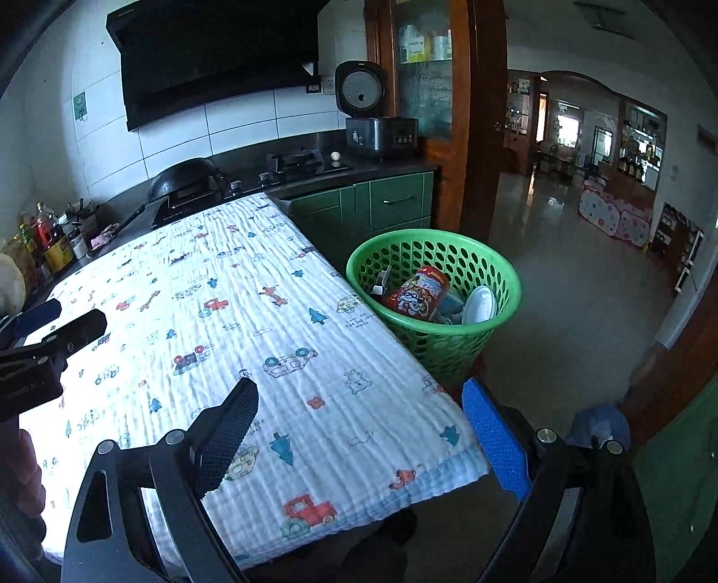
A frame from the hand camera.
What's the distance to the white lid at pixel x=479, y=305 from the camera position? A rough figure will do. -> around 46 centimeters
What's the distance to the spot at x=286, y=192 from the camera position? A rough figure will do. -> around 82 centimeters
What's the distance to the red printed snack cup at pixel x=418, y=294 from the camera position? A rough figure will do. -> around 39 centimeters
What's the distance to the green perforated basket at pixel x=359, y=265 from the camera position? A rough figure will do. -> around 45 centimeters
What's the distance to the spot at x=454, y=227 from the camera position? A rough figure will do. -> around 116 centimeters
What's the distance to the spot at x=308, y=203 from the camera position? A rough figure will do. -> around 87 centimeters
